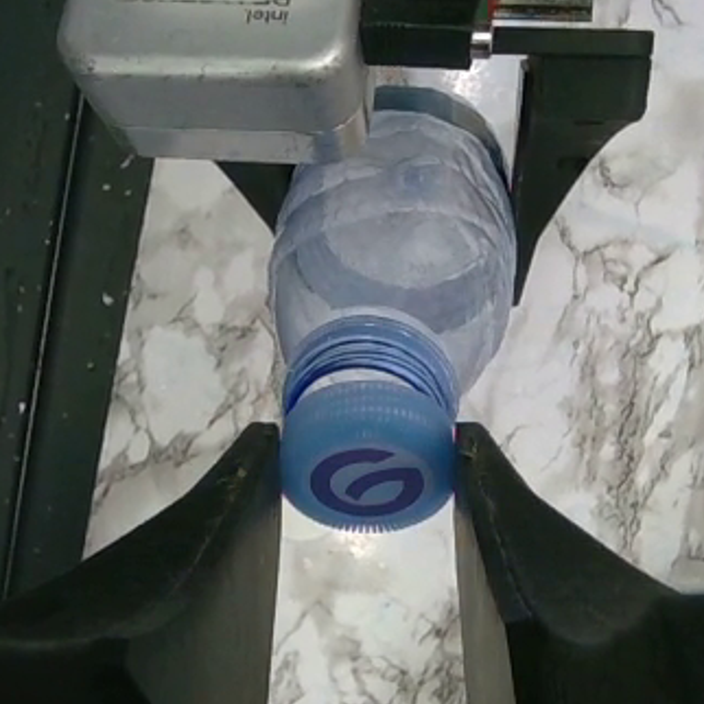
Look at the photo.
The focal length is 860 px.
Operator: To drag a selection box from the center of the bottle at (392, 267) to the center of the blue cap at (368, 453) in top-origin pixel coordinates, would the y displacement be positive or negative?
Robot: Positive
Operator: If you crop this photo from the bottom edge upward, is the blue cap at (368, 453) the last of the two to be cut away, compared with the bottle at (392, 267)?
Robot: No
